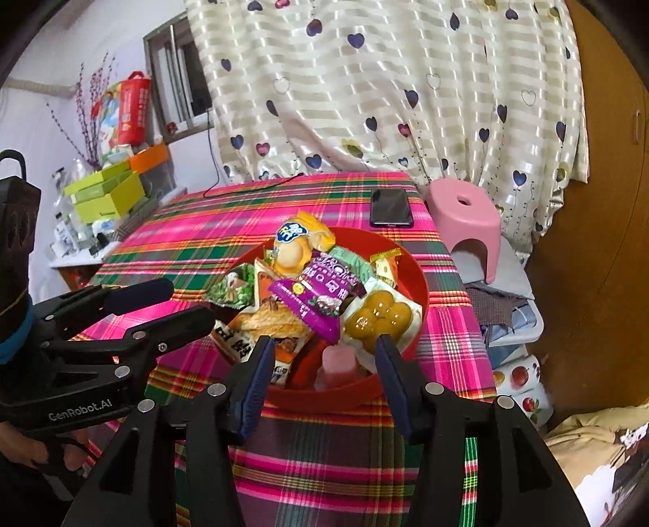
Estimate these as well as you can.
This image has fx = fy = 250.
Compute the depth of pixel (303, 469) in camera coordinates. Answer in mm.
About 152 mm from the camera.
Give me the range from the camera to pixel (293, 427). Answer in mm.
About 183 mm from the camera.
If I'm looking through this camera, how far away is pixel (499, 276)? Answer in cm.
58.8 cm from the camera.
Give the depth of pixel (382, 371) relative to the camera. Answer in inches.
It's roughly 4.0 in from the lens.
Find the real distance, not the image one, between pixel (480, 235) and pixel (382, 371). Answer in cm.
approx 55.5 cm
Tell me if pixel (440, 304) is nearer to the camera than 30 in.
yes
